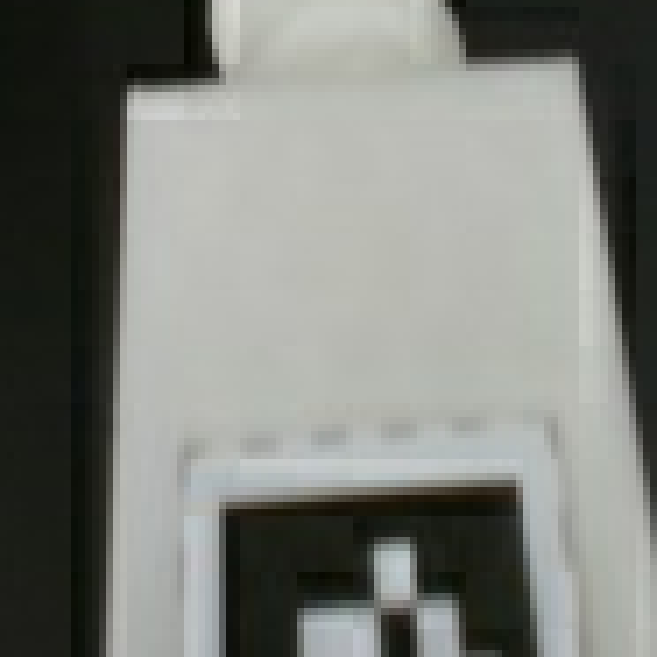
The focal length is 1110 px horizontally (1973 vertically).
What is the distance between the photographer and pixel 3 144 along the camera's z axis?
195 mm

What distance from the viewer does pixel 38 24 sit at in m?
0.199

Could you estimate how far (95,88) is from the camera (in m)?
0.197

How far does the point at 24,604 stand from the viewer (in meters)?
0.181

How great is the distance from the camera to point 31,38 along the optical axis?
19.9cm

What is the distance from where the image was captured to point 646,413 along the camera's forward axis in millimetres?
184

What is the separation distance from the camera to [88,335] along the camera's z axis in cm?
18.9

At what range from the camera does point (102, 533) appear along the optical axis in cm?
18.3

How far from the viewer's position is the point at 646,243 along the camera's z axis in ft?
0.619
